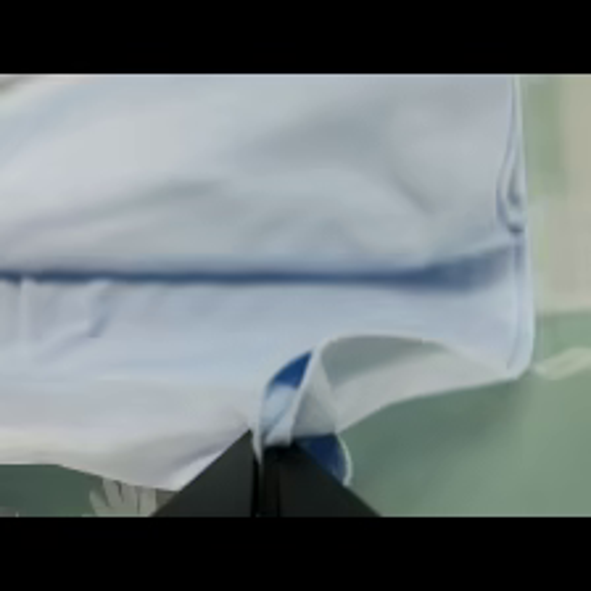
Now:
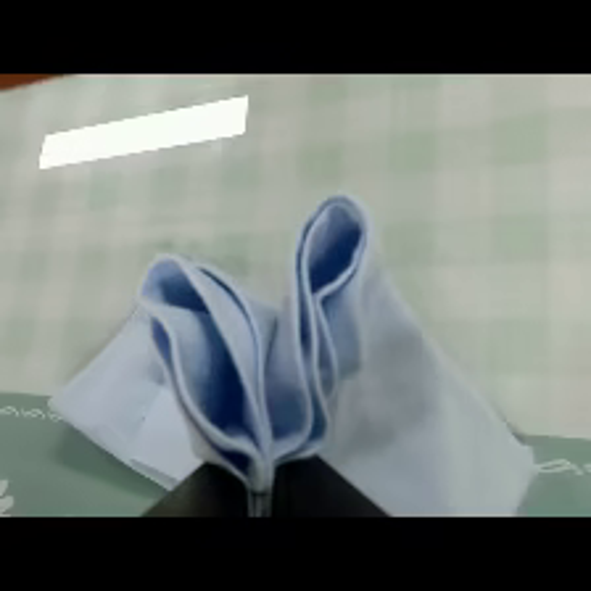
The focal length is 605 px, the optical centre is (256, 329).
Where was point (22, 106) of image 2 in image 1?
out of view
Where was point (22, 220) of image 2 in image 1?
out of view
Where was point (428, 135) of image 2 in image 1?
out of view
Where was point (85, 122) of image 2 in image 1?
out of view
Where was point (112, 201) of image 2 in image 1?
out of view
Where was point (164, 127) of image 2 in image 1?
out of view
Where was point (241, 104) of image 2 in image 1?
out of view
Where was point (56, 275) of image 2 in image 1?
out of view
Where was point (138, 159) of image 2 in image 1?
out of view
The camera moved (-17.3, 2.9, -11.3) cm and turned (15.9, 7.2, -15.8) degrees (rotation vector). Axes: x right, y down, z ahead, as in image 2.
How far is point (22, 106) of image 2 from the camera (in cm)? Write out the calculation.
Match in image 1: out of view, so can't triangulate
Estimated depth: about 69.5 cm
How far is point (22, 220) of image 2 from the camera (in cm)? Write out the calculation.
Match in image 1: out of view, so can't triangulate
Estimated depth: about 64.8 cm
